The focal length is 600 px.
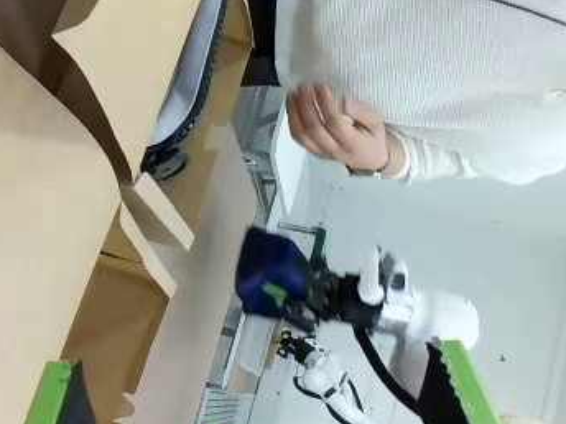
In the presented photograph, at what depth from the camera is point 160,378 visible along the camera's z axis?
2.799 ft

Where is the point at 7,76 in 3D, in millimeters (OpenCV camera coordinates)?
(-121, -61, 240)

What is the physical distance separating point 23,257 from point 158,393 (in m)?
0.640

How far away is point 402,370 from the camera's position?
91.6cm

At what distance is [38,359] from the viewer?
30.5 centimetres

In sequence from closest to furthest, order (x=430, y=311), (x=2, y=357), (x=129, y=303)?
(x=2, y=357) → (x=129, y=303) → (x=430, y=311)

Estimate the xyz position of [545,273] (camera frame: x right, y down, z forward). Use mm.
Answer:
(1716, 396, 3628)

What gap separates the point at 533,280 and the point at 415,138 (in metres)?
3.147

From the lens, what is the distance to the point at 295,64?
86.9 centimetres

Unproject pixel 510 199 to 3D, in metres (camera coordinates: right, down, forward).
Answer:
(1.455, -0.078, 3.622)

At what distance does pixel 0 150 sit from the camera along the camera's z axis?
24.6cm

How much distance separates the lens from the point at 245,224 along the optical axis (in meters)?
1.200

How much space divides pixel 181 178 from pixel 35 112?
32.0cm

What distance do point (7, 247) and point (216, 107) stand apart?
36.6cm

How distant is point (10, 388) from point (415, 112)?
27.31 inches

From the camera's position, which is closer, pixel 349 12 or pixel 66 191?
pixel 66 191

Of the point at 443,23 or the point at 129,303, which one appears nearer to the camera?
the point at 129,303

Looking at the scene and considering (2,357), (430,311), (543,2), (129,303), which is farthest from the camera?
(430,311)

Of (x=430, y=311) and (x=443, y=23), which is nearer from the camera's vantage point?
(x=443, y=23)

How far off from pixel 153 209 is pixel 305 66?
488 mm

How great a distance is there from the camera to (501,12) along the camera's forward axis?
74.6cm

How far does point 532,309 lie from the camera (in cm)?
356.7

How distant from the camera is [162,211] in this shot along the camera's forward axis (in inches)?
17.84
